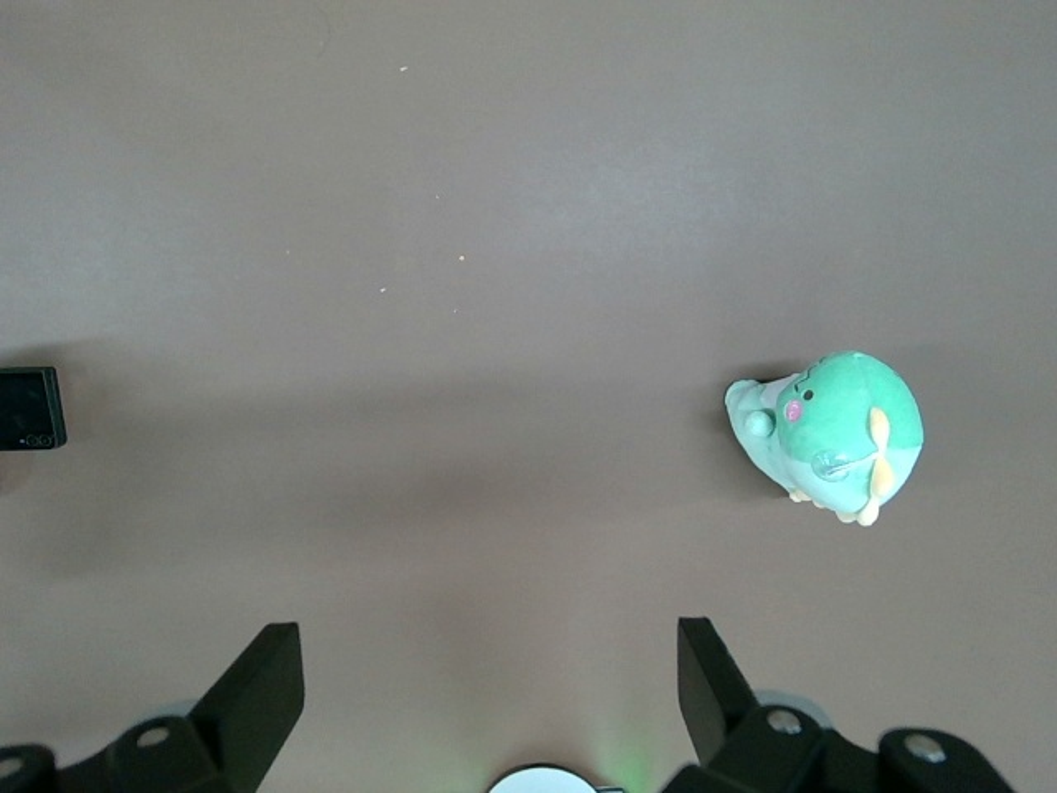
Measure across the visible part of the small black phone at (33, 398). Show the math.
Real size ~ 8.5 cm
Endpoints: (33, 367), (33, 450)
Size in the image = 450 - 367 = 83 px
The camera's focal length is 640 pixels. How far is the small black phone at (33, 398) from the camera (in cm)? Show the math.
Depth = focal length * real size / size in the image = 640 * 8.5 / 83 = 65.5 cm
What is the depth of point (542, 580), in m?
0.67
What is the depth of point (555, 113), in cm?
58.6
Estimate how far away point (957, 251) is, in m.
0.60
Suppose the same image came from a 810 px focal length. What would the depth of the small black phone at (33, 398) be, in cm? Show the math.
Depth = focal length * real size / size in the image = 810 * 8.5 / 83 = 83.0 cm
